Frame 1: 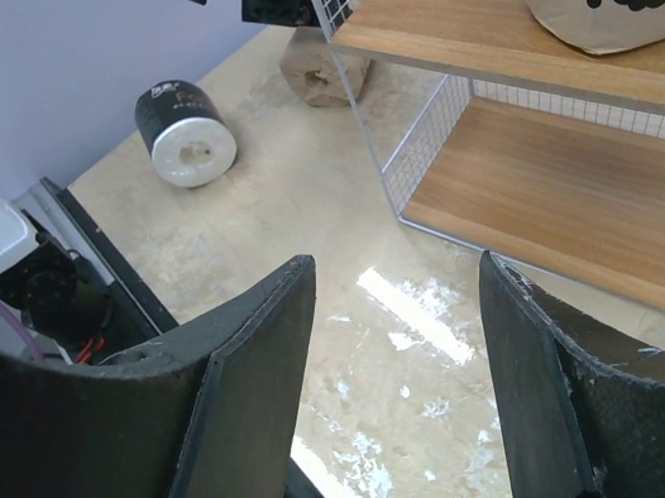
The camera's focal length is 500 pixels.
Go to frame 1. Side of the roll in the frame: left.
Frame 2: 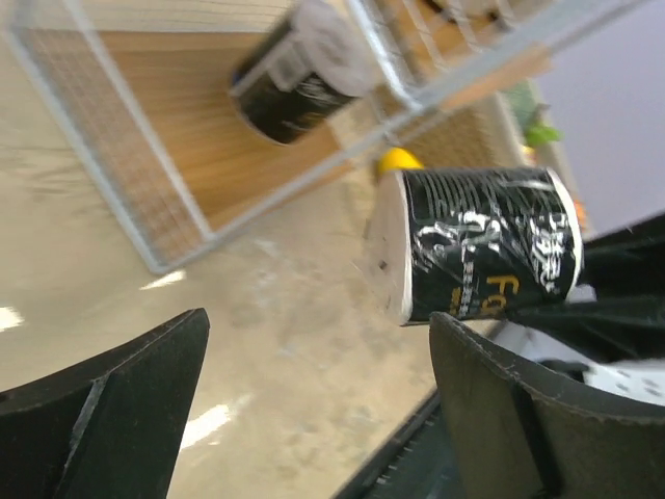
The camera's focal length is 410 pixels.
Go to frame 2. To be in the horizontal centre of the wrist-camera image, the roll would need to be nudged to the left.
